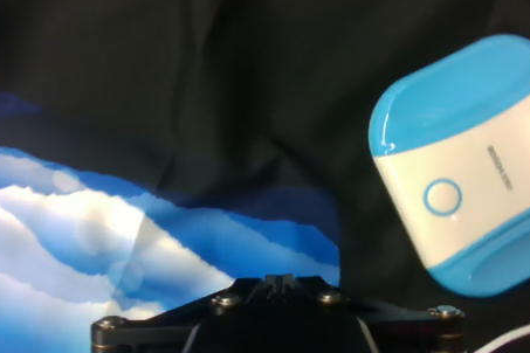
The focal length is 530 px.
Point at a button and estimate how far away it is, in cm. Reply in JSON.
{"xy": [442, 196], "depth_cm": 37.5}
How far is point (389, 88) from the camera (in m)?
0.393
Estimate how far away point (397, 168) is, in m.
0.381
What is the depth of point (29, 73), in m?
0.377
